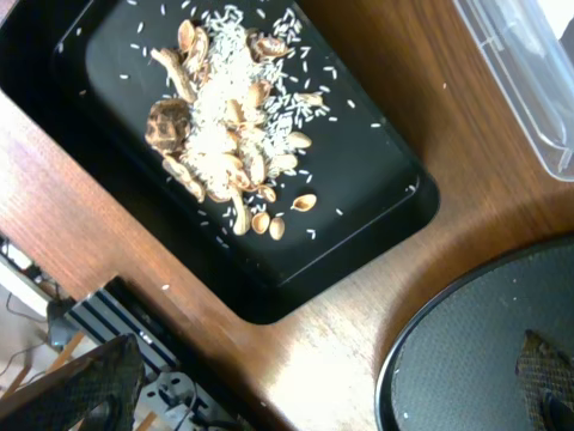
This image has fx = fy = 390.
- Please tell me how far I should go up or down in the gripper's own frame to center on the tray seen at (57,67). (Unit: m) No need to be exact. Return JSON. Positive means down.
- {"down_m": -0.05}
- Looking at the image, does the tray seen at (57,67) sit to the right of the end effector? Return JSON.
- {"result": false}
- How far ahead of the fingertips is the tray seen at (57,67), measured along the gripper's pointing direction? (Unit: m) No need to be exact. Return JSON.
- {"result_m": 0.23}
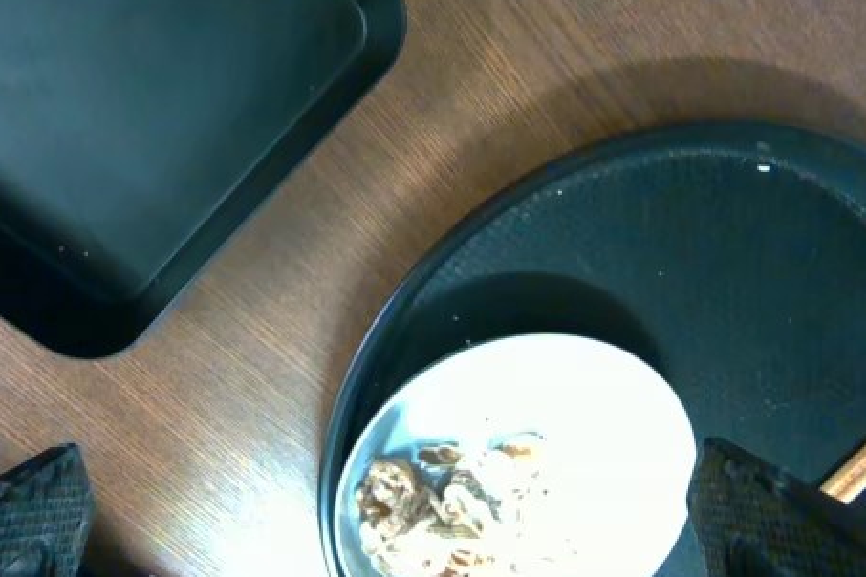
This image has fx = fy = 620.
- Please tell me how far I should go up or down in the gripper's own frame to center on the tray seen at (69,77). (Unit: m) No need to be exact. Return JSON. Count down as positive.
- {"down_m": -0.03}
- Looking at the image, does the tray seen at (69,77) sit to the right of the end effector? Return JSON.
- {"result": false}
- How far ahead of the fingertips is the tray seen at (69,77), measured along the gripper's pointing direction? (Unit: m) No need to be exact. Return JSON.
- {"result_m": 0.18}
